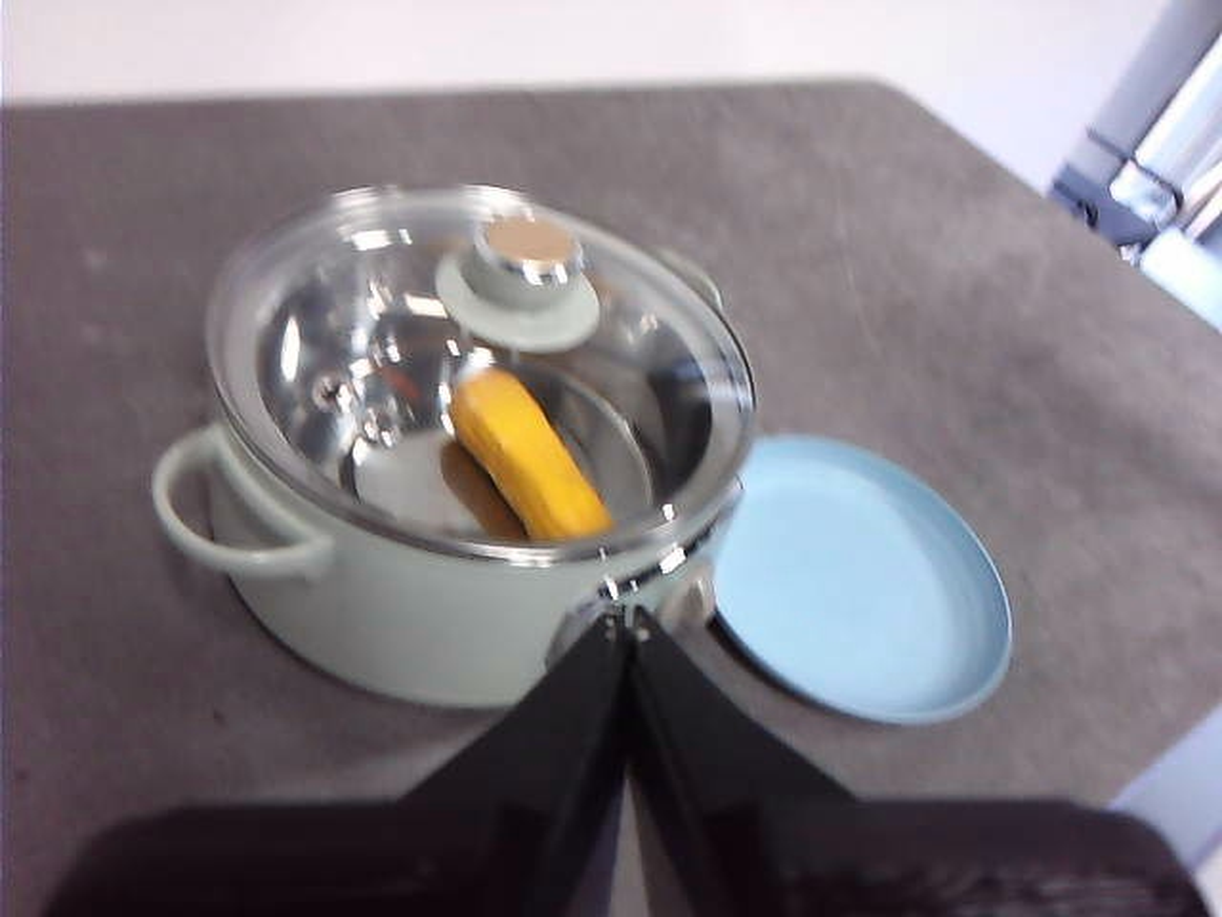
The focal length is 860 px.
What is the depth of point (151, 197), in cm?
61.2
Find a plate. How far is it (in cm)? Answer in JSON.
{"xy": [860, 587], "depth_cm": 52.3}
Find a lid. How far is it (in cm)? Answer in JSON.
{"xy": [350, 316], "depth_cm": 42.7}
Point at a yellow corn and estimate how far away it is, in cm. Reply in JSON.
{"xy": [503, 428], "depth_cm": 43.4}
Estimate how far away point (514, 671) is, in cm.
36.9
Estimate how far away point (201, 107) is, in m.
0.704
